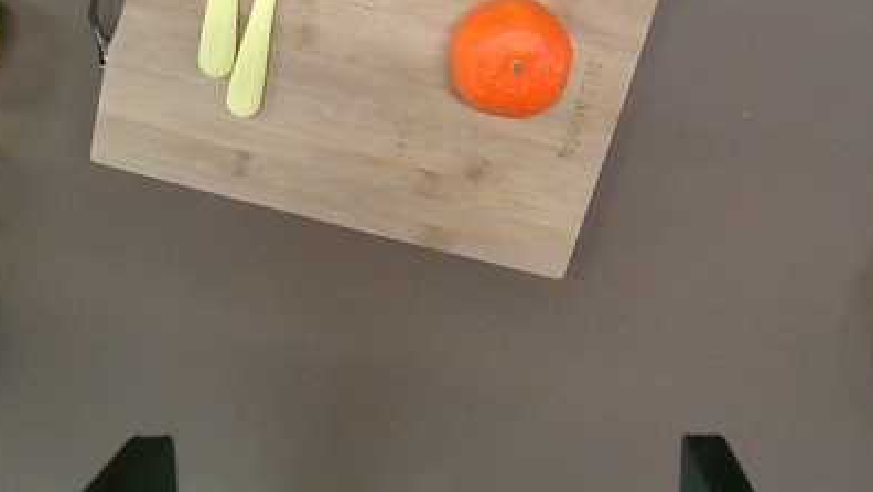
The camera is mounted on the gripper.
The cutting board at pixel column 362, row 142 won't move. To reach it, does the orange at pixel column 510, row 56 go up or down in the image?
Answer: Down
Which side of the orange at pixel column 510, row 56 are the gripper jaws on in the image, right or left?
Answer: Left
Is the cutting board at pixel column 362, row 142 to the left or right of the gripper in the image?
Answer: Left
